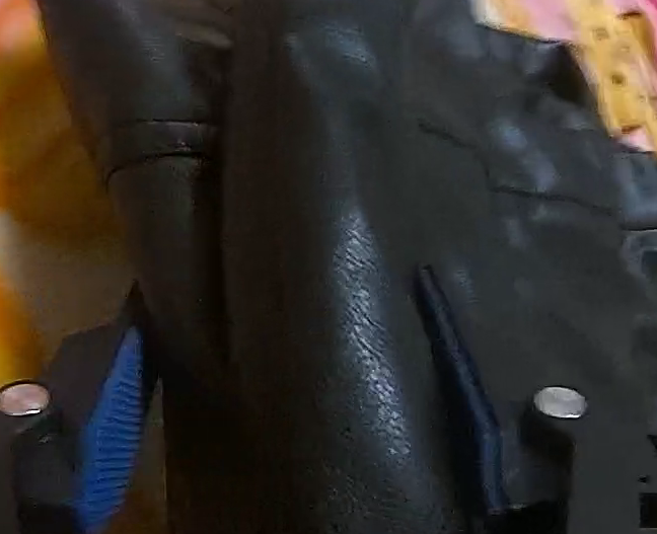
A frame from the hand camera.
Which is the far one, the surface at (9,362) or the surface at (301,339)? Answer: surface at (9,362)
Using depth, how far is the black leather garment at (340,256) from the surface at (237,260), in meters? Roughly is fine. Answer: 0.02
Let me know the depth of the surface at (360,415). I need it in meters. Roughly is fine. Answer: 0.09
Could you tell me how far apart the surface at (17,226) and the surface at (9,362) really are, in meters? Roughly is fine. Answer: 0.04
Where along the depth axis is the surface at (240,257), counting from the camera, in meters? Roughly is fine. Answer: 0.10
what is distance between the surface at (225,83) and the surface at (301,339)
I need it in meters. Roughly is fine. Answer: 0.06
